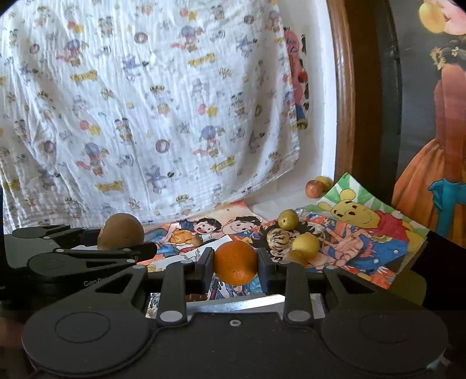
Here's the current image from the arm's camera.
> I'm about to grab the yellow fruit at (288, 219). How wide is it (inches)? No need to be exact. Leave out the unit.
2
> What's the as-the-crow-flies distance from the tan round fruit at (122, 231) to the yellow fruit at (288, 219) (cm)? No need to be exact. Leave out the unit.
43
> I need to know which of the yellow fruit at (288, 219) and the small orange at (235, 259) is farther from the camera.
yellow fruit
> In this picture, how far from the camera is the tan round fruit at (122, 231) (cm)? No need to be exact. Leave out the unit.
20
